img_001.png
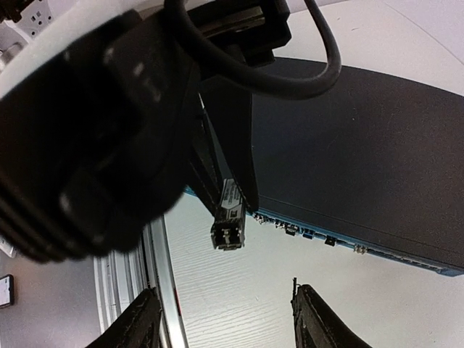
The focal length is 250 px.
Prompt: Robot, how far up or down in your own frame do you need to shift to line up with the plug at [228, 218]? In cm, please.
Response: Offset is 2.1 centimeters up.

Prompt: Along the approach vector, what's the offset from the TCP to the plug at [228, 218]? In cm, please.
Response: Around 3.1 centimeters forward.

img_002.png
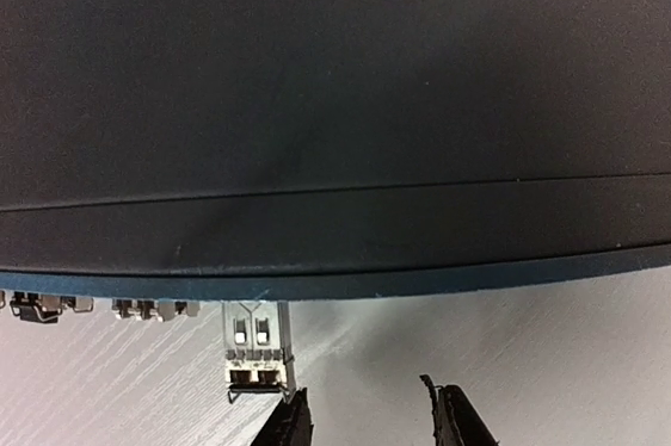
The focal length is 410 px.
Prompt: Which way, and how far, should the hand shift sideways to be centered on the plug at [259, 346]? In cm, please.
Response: 2.4 centimeters to the left, approximately.

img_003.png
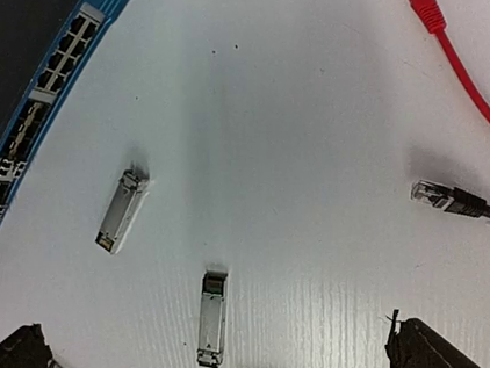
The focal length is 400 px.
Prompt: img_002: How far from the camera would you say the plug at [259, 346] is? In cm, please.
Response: That's 8.1 centimeters.

